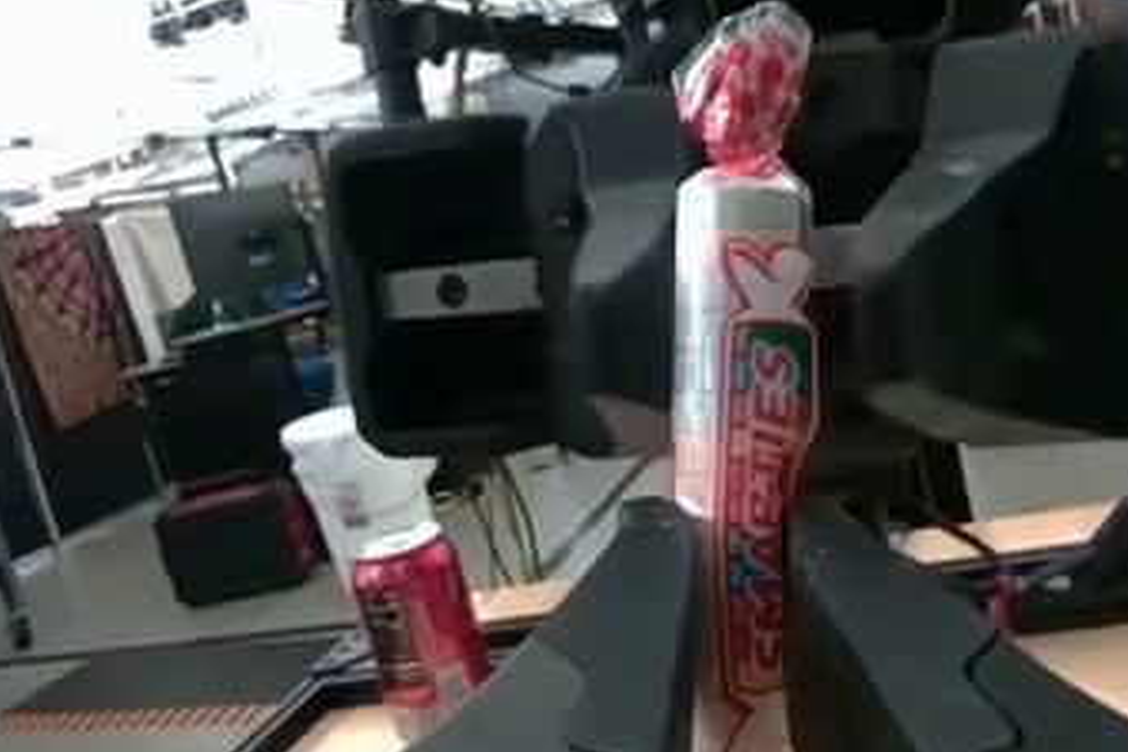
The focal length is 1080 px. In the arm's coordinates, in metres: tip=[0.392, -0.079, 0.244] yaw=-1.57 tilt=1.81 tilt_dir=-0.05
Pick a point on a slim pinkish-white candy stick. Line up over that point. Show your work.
Slim pinkish-white candy stick: at (743, 384)
Going straight down, the gripper lands at: (731, 546)
Error right in the picture ≈ 0.004 m
Error up in the picture ≈ -0.003 m
Picture right, in the arm's axes = (cos(yaw), sin(yaw)) = (cos(-1.57), sin(-1.57)) = (0.001, -1.000)
Picture up, in the arm's axes = (-sin(yaw), cos(yaw)) = (1.000, 0.001)
Move = error right · picture right + error up · picture up = 0.004 · (0.001, -1.000) + (-0.003) · (1.000, 0.001) = (-0.003, -0.004) m
Goal = tip + move = (0.392, -0.079) + (-0.003, -0.004) = (0.389, -0.083) m
Length of the move = √((-0.003)² + (-0.004)²) = 0.005 m
Lined up to begin with (within 0.02 m)? 0.005 < 0.02, so yes
